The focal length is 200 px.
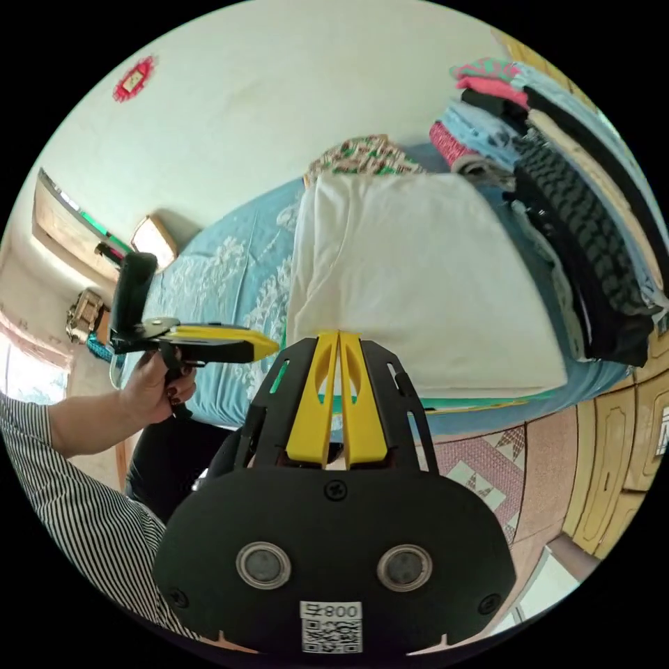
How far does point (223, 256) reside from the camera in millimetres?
715

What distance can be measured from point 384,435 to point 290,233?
2.216 feet

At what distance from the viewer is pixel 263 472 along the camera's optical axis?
0.157 ft

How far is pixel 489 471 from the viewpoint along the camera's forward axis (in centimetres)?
58.5

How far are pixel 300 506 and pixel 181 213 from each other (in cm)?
162.5

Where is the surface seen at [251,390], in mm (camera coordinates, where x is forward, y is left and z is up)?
(409, 192, -113)

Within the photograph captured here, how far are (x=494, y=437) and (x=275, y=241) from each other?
3.928 ft

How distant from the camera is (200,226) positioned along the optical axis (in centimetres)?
104.4

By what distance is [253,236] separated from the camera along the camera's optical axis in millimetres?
672

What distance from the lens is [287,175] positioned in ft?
2.57

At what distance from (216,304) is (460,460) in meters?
1.17

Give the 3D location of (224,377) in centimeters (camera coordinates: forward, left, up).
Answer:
(44.9, 28.8, -9.5)

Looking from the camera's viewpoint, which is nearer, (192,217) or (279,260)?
(279,260)

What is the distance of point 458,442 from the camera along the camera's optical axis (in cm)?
68.4

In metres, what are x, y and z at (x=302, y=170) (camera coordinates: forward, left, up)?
(0.760, 0.175, 0.861)

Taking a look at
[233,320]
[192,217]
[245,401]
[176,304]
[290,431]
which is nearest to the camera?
[290,431]

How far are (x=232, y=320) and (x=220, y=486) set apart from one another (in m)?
0.59

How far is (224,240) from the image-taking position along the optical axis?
2.530 feet

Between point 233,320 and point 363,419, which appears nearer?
point 363,419

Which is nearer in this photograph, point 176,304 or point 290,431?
point 290,431

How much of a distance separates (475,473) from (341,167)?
4.167 ft

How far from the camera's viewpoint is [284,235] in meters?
0.60

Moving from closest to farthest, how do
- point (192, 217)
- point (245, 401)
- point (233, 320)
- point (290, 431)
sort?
point (290, 431) < point (245, 401) < point (233, 320) < point (192, 217)
